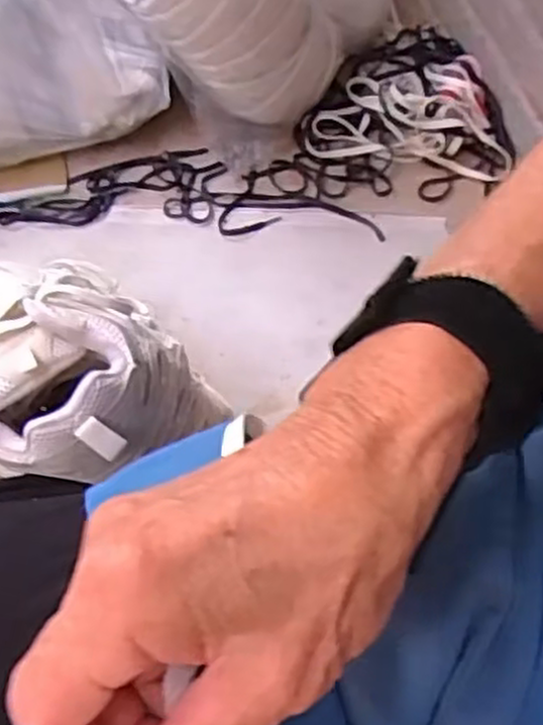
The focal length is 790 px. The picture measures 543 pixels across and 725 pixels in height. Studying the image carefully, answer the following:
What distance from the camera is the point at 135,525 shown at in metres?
0.189

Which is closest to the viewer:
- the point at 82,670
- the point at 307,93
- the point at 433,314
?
the point at 82,670

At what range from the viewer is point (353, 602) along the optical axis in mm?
188

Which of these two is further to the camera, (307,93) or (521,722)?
(307,93)

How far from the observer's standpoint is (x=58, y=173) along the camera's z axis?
994 mm

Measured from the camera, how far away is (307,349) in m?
0.829

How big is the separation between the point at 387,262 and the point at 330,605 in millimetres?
726

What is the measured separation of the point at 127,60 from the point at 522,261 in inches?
32.62

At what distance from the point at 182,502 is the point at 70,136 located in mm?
867

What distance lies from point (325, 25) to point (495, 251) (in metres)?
0.836

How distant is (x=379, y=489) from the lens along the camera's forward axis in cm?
19.2

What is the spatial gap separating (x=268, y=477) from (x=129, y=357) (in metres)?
0.307

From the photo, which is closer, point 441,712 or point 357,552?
point 357,552

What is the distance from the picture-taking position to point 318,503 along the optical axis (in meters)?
0.188

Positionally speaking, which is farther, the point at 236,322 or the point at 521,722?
the point at 236,322

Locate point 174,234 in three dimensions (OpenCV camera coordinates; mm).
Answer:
(-116, -150, 927)

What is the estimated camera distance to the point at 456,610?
273mm

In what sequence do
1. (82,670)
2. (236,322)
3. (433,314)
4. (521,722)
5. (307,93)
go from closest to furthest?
(82,670)
(433,314)
(521,722)
(236,322)
(307,93)

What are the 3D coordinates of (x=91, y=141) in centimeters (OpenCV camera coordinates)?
(-22.7, -27.8, 98.1)

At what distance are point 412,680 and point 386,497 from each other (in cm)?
10.8

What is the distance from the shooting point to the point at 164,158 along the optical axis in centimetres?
100.0

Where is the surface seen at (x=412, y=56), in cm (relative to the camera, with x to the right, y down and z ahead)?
(17.9, -39.4, 104.0)

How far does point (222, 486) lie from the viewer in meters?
0.195
